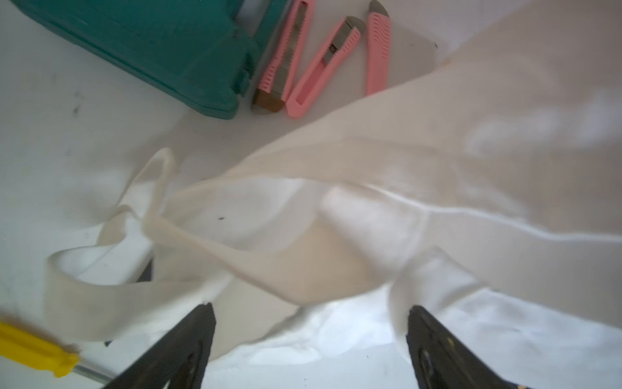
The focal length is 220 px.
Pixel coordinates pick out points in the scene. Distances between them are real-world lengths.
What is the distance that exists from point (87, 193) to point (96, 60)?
0.379ft

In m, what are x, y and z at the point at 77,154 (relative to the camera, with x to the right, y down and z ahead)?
(-0.212, -0.033, 0.196)

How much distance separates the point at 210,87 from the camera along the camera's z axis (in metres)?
0.187

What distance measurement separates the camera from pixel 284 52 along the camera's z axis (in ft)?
0.823

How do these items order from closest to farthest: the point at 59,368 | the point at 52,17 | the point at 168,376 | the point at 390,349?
the point at 168,376 < the point at 52,17 < the point at 59,368 < the point at 390,349

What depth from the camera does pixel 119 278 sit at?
0.207 metres

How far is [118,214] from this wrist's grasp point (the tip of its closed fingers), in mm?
213

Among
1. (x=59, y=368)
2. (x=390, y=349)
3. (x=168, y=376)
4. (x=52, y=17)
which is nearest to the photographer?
(x=168, y=376)

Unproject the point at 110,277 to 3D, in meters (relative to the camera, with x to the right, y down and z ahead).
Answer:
(-0.189, 0.074, 0.205)

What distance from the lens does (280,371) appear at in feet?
0.846

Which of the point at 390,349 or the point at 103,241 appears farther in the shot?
the point at 390,349

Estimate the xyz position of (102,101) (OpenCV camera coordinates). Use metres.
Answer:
(-0.195, -0.080, 0.203)

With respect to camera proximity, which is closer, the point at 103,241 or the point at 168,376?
the point at 168,376

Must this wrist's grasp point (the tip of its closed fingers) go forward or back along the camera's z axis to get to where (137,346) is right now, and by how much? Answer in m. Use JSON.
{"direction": "forward", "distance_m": 0.116}

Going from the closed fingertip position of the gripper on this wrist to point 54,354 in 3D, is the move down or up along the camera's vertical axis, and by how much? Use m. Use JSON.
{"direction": "down", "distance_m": 0.078}

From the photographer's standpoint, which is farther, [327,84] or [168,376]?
[327,84]

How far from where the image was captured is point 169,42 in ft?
0.579

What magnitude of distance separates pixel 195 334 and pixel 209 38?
20.8 cm

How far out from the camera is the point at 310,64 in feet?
0.867

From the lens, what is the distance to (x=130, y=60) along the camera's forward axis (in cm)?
17.3

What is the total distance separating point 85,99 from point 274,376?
1.089 feet

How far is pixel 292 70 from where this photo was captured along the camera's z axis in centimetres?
25.3

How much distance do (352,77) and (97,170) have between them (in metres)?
0.298

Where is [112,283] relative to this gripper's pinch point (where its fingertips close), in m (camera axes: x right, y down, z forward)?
(-0.188, 0.030, 0.110)

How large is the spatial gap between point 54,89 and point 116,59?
0.235 feet

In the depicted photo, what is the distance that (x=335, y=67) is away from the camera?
10.84 inches

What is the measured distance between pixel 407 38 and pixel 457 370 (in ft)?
1.262
